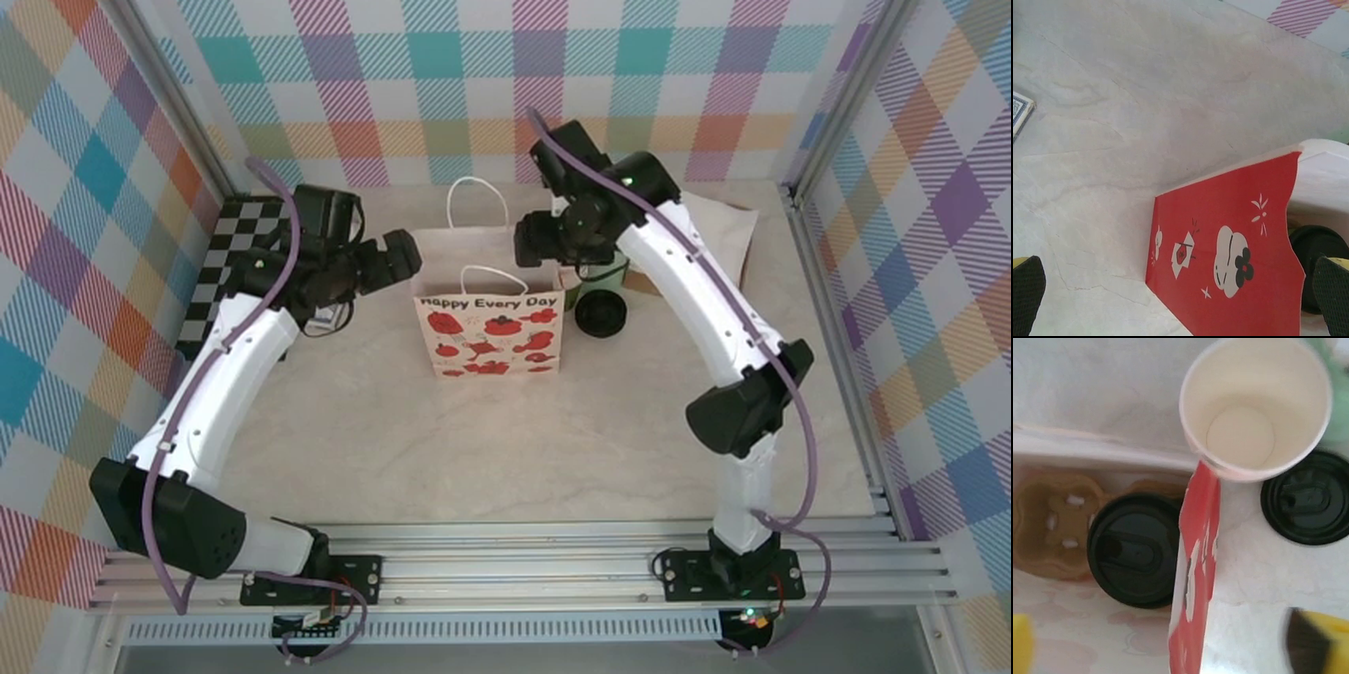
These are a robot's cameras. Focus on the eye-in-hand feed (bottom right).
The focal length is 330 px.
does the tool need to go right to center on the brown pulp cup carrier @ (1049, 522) no
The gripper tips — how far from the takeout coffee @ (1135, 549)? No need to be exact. 15 cm
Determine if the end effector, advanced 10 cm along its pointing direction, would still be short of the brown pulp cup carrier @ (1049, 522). yes
